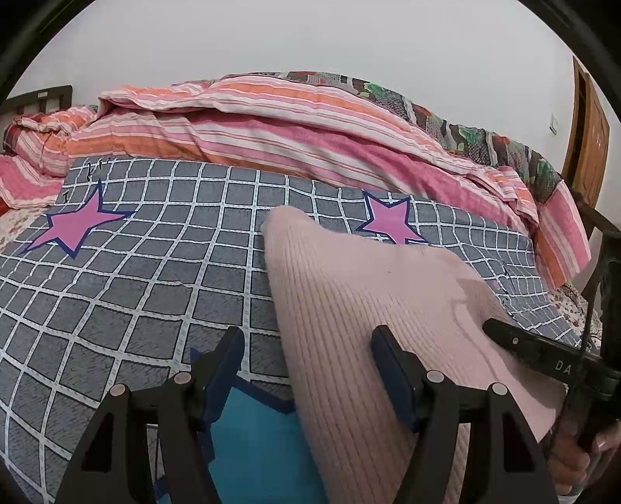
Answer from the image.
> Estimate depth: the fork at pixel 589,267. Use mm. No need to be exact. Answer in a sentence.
I don't see a fork.
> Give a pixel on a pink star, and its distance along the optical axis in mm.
390,223, 347 millimeters
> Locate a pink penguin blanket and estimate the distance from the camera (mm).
I can't answer that: there isn't a pink penguin blanket in the photo.
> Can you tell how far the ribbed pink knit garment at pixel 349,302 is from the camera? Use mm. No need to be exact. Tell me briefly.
148 millimeters, roughly.
